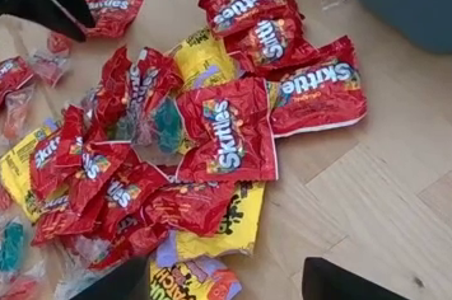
Judging by the camera view, is the yellow packet at (195, 286) farther away than 40cm from the gripper's fingertips, straight-line? Reply YES or NO.
NO.

Toward which side of the picture must the blue bin at (450, 10) be pushed to come into line with the gripper?
left

left or right: which way does the blue bin at (450, 10) go to reach the red packet at (227, 108)?
left

